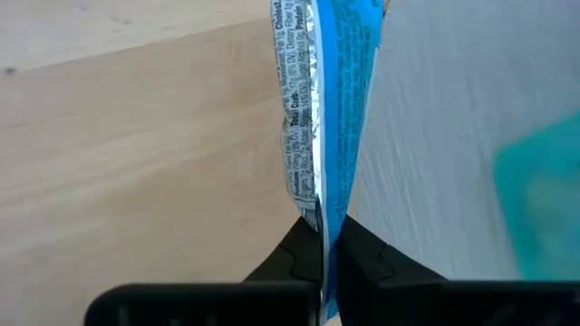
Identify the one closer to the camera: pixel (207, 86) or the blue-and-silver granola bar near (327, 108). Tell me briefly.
the blue-and-silver granola bar near (327, 108)
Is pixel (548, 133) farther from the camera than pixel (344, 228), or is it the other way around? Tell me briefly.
Pixel (548, 133), by depth.
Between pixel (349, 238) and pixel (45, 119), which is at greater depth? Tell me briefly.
Pixel (45, 119), it's more distant.
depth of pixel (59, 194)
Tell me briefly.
Looks like 16.4 cm.
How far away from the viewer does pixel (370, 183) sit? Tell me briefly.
I'd say 20.4 cm.
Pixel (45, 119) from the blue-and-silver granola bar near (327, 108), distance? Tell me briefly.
It comes to 16.5 cm.
